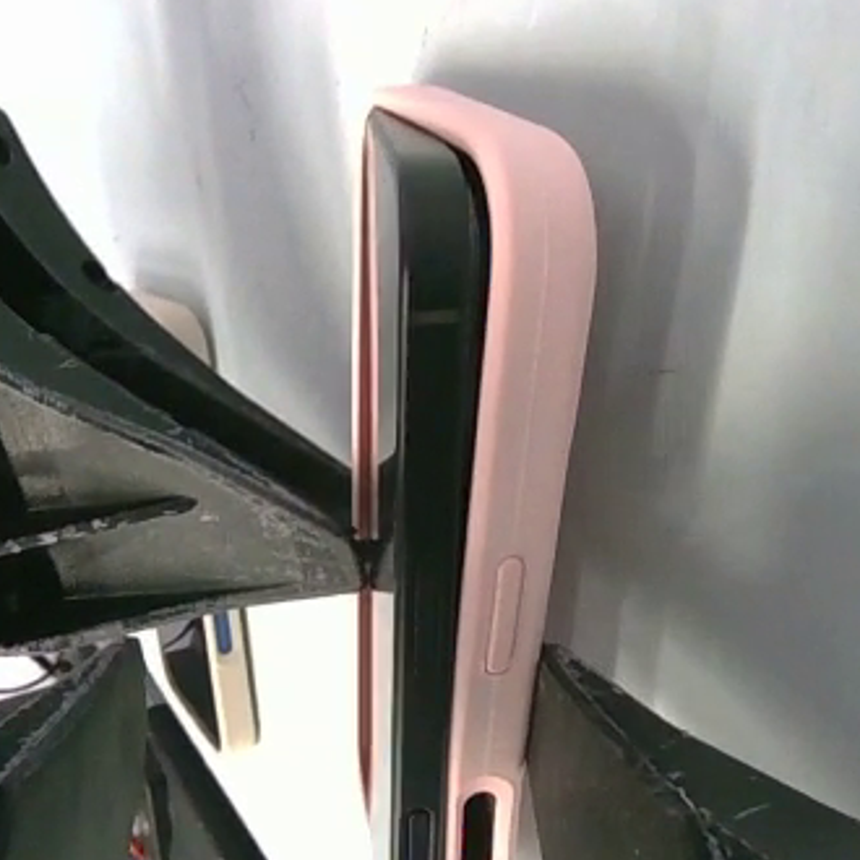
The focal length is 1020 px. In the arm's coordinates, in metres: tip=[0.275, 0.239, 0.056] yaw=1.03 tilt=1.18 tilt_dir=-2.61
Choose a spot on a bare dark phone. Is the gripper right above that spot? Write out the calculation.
Bare dark phone: pixel (426, 212)
Spot straight below the gripper: (559, 602)
Gap right in the picture ≈ 0.017 m (measured in the arm's xy plane; from this camera angle, the point appears left of the landing spot)
Gap up in the picture ≈ 0.064 m
Picture right, in the arm's axes = (cos(yaw), sin(yaw)) = (cos(1.03), sin(1.03)) = (0.515, 0.857)
Picture up, in the arm's axes = (-sin(yaw), cos(yaw)) = (-0.857, 0.515)
Move = gap right × picture right + gap up × picture up = 0.017 × (0.515, 0.857) + 0.064 × (-0.857, 0.515) = (-0.046, 0.048) m
New position = tip + move = (0.275, 0.239) + (-0.046, 0.048) = (0.229, 0.287) m
Distance to move = √((-0.046)² + 0.048²) = 0.066 m
Lined up (within 0.02 m)? 0.066 ≥ 0.02, so no
